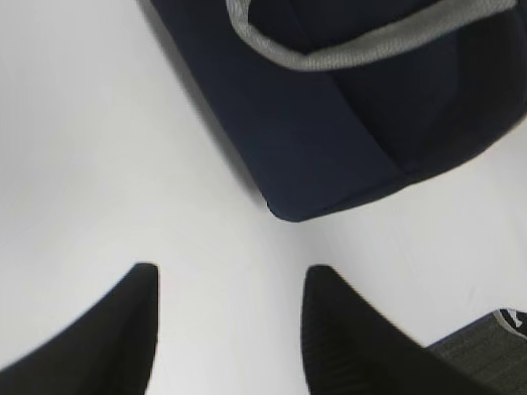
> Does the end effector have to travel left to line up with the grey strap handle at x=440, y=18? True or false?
False
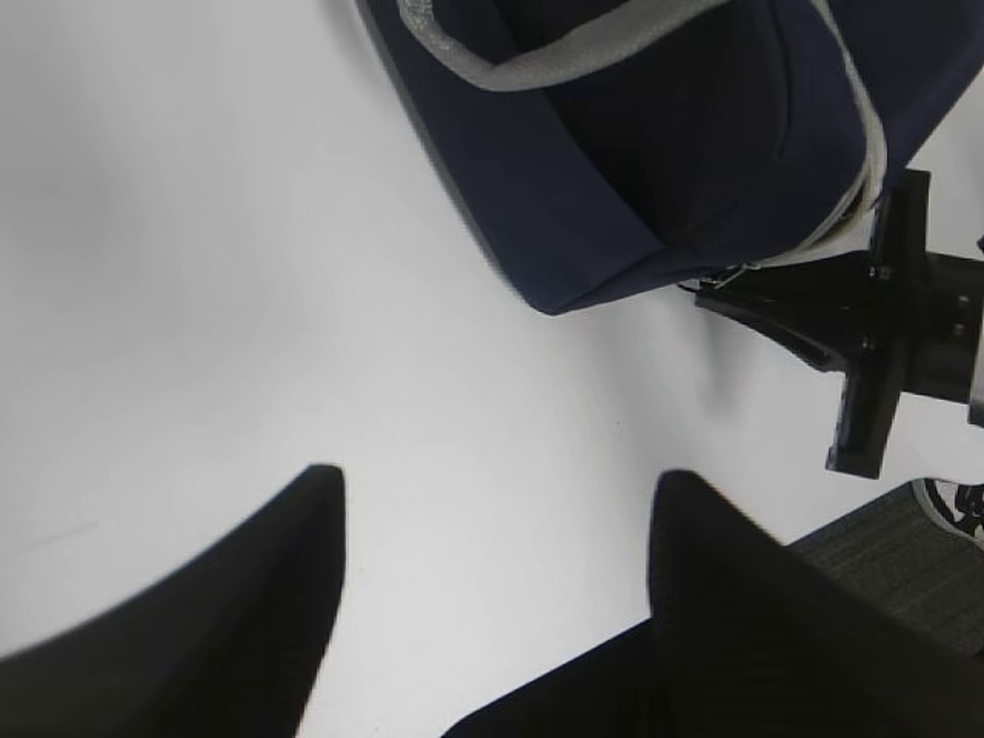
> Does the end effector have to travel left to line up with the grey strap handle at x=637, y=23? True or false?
False
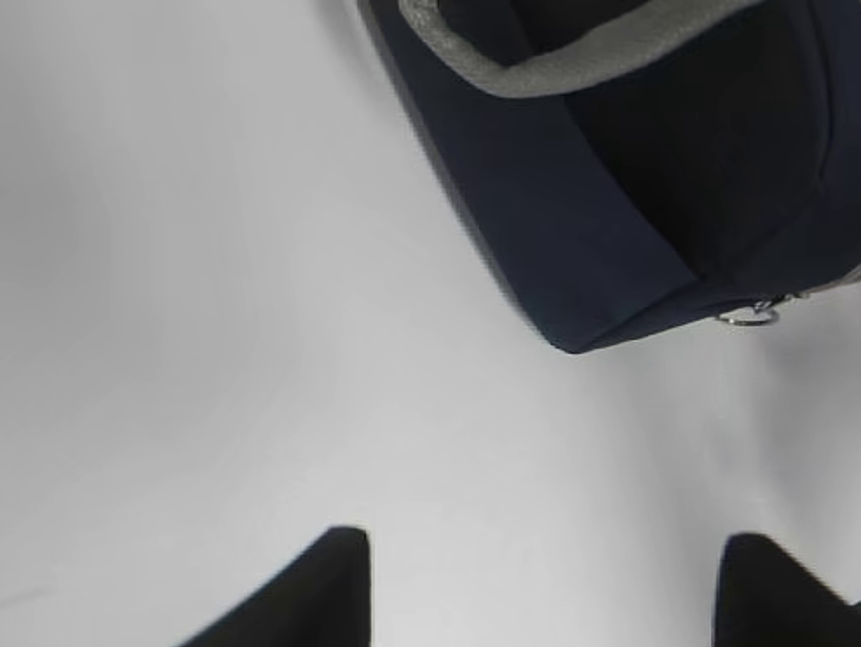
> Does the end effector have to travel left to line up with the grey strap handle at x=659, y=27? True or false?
False
